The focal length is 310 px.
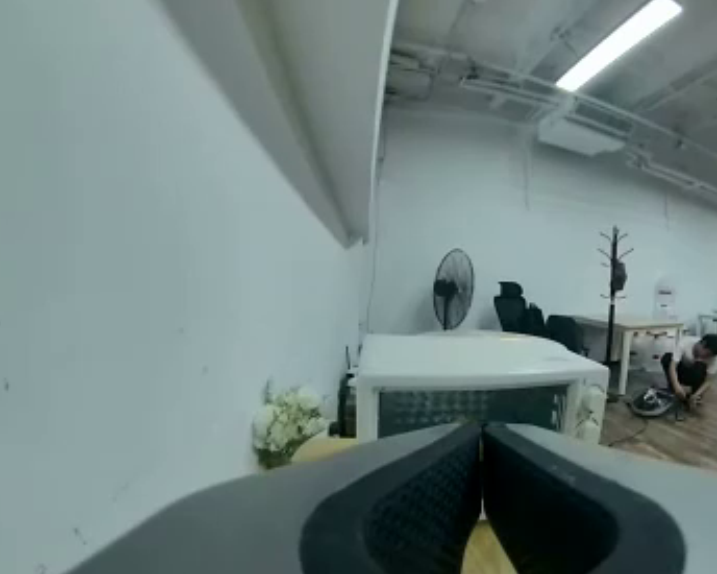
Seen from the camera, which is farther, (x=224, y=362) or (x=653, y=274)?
(x=653, y=274)

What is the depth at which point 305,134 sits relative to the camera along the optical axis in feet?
2.403

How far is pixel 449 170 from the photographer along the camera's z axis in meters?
3.225

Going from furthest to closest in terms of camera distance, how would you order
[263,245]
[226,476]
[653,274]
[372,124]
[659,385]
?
[653,274] > [659,385] > [372,124] > [263,245] > [226,476]

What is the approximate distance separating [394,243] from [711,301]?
5065 millimetres

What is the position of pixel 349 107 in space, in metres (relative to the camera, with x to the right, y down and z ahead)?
(-0.036, -0.360, 0.605)

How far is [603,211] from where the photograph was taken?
3067mm

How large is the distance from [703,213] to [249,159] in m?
6.016

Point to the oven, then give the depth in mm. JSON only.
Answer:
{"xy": [472, 378], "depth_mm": 424}

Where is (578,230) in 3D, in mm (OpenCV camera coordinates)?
(2586, -691, 3099)

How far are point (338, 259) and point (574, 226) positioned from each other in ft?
9.779

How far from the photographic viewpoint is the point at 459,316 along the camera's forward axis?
303.6cm

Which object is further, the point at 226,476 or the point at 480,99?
the point at 480,99

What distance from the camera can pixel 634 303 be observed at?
3023 mm

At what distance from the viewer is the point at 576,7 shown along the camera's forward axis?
1415mm

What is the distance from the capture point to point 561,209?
3120 mm

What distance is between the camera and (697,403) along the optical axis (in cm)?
173.1

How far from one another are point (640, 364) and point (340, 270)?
3887mm
